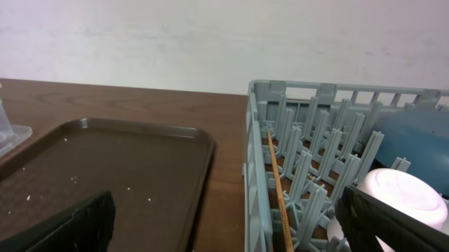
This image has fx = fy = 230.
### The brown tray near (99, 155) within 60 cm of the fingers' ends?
yes

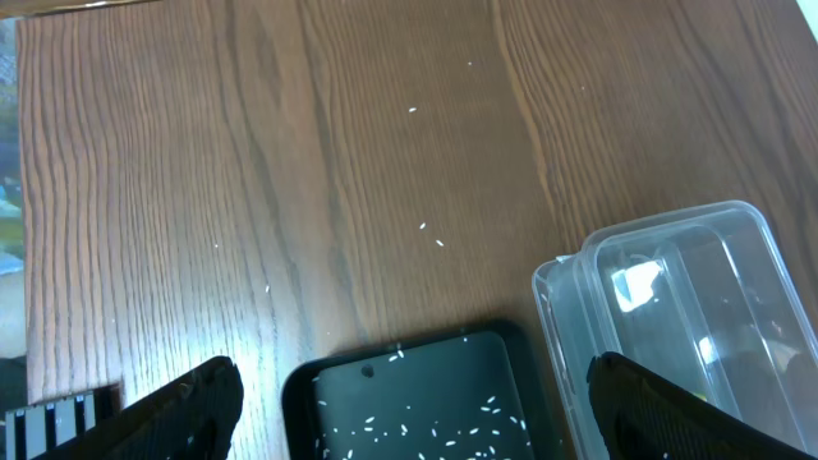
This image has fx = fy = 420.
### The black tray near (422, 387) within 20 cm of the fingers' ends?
no

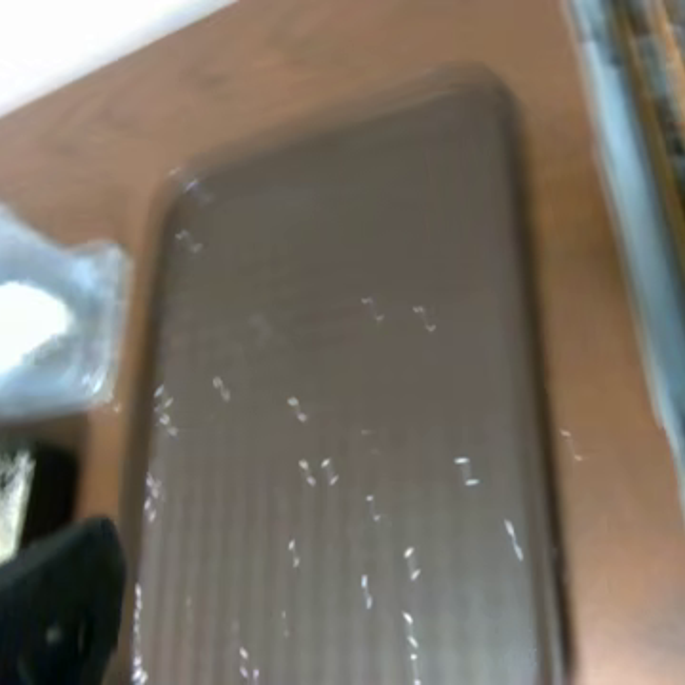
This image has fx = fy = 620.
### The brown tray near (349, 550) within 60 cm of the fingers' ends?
yes

